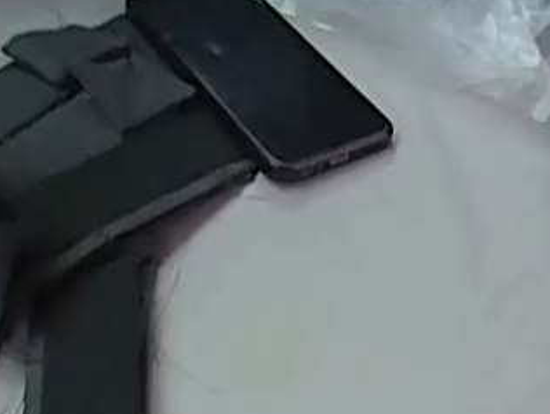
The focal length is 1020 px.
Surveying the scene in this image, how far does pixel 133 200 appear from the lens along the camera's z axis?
48.1 cm

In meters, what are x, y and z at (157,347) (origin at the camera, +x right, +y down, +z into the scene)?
(-0.050, 0.060, 0.433)

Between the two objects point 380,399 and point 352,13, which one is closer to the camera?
point 380,399

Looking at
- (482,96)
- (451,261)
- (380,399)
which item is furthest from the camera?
(482,96)

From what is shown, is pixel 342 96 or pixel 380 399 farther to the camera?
pixel 342 96

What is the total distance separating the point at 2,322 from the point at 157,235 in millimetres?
87

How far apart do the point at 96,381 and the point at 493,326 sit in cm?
18.0

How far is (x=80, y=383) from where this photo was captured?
0.41 meters

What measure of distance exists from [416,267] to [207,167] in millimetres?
112

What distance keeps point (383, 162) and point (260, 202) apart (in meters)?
0.07

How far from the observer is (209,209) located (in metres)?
0.49

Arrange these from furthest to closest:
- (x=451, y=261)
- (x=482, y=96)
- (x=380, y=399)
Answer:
(x=482, y=96) → (x=451, y=261) → (x=380, y=399)

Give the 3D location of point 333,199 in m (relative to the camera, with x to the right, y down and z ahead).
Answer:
(0.028, -0.004, 0.493)

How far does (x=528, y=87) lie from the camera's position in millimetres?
539

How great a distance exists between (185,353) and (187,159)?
0.11 metres

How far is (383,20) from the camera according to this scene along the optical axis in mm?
564

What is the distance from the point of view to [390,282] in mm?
471

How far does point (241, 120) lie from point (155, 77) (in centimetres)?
5.1

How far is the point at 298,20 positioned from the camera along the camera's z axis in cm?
58.3

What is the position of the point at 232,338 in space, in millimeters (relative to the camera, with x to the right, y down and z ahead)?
(-18, 57, 439)

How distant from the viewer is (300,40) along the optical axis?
22.48 inches

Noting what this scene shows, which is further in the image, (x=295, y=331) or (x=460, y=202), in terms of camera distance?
(x=460, y=202)

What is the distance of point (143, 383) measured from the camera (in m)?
0.42
